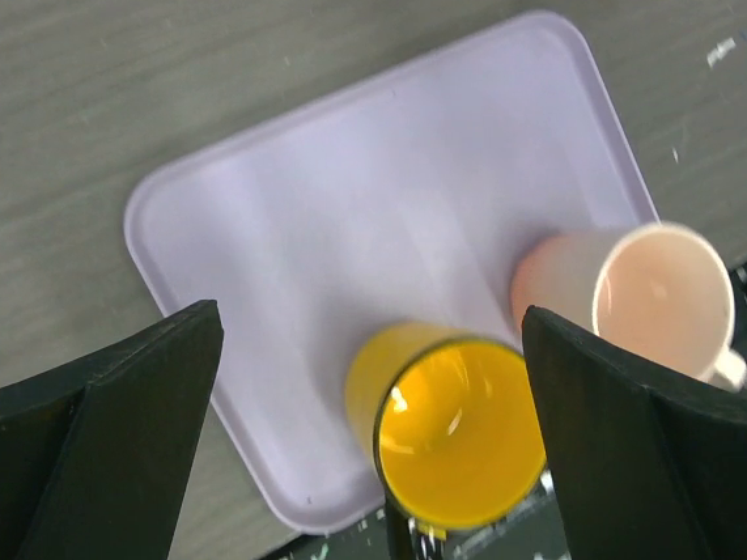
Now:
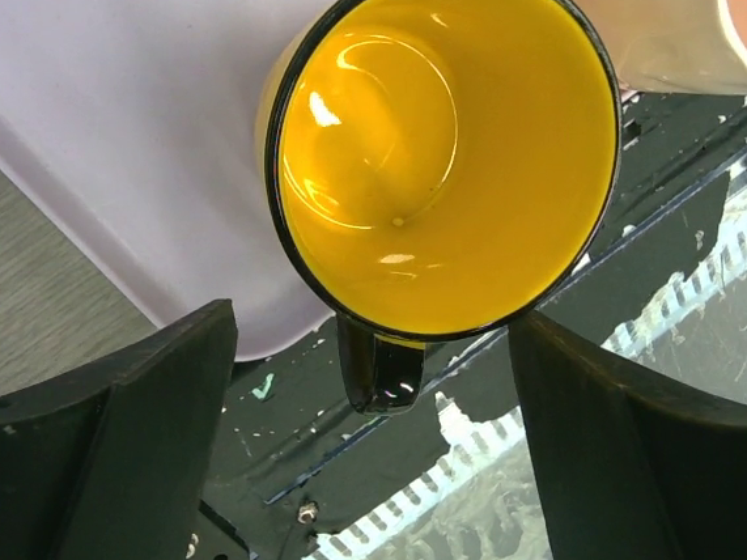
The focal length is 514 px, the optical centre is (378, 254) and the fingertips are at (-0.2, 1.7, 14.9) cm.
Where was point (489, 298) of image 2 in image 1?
[482, 503]
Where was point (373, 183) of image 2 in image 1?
[415, 424]
